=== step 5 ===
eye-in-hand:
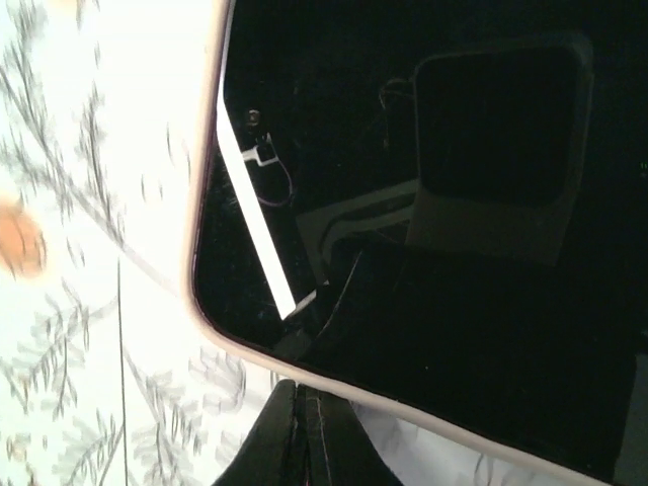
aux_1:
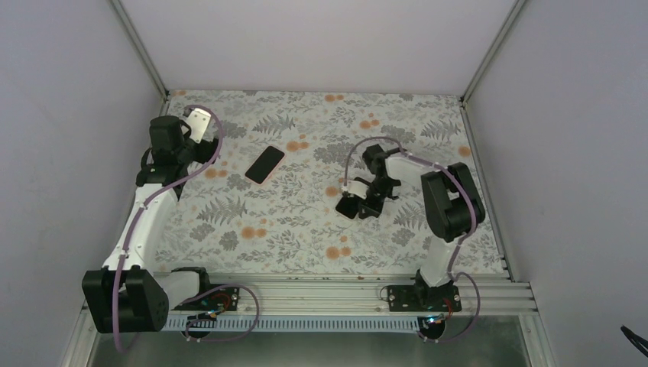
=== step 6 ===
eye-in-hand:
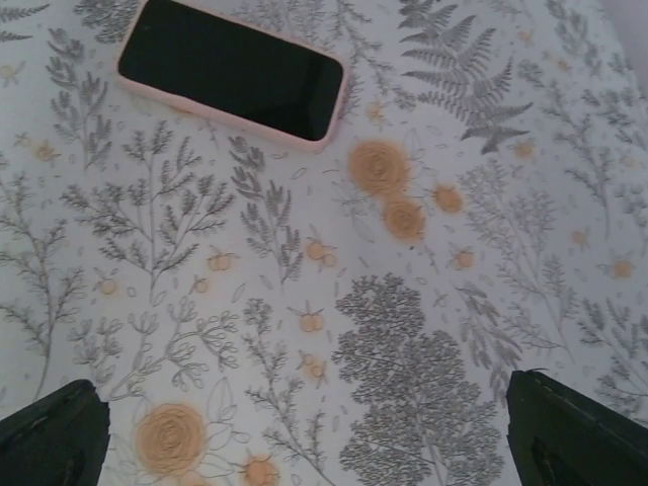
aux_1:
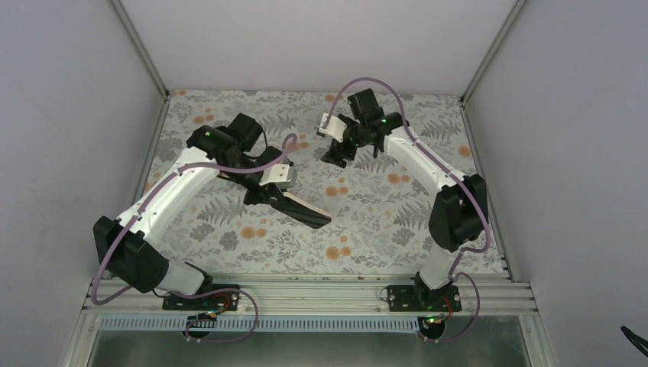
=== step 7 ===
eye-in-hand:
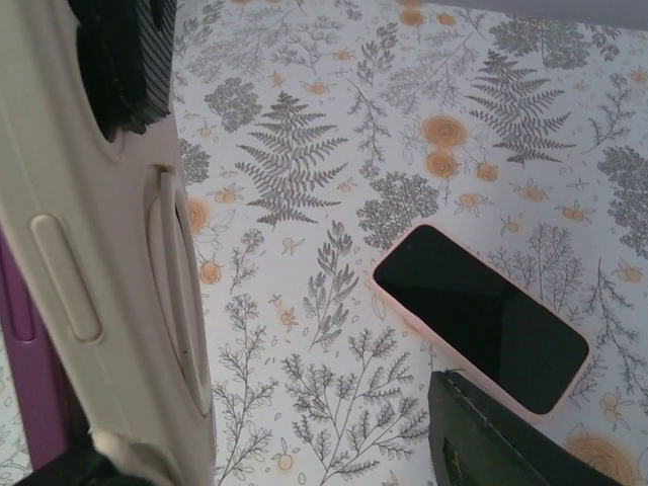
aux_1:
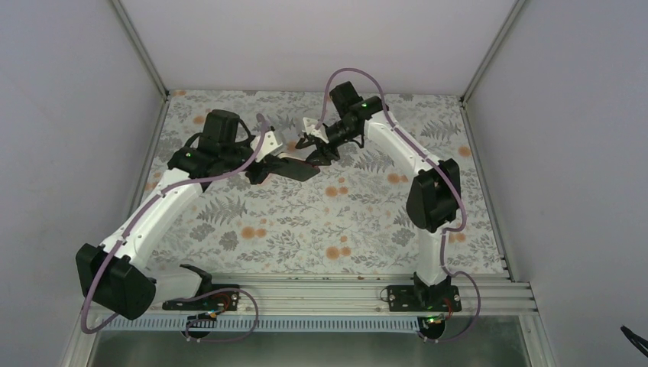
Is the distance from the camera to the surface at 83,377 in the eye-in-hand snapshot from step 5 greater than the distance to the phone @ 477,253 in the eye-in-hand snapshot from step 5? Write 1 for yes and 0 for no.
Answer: 1
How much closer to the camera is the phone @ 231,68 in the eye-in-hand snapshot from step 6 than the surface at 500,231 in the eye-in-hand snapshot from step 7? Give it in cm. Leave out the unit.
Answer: 6.7
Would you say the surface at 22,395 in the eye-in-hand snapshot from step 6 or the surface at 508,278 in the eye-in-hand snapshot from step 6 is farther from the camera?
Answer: surface at 508,278 in the eye-in-hand snapshot from step 6
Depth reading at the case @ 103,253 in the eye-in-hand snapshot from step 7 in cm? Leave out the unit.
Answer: 5.3
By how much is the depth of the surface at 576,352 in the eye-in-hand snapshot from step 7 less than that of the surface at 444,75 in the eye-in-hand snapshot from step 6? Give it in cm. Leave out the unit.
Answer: 4.6
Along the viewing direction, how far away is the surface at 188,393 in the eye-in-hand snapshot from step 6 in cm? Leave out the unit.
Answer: 24.9
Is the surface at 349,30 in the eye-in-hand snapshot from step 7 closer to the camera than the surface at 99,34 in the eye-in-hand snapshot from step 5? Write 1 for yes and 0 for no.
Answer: 0
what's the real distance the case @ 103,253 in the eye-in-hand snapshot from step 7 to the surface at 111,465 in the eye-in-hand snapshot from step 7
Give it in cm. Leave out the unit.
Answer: 3.3
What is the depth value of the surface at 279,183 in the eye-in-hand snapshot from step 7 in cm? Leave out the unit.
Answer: 37.7
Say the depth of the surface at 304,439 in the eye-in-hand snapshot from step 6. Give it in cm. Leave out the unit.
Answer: 25.8
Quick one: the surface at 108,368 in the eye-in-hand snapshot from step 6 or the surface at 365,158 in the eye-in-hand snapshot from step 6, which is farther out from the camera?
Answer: surface at 365,158 in the eye-in-hand snapshot from step 6
